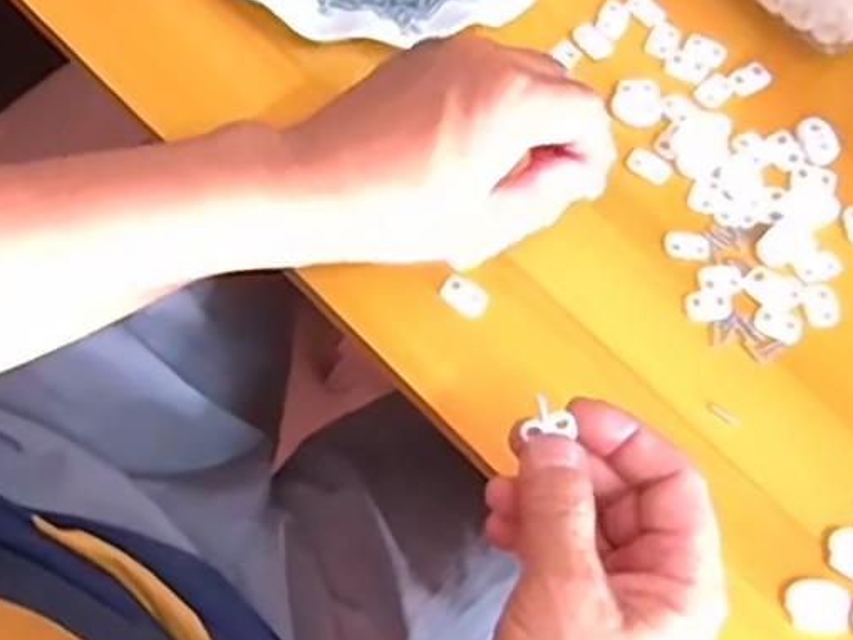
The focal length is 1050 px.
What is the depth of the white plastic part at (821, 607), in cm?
41.2
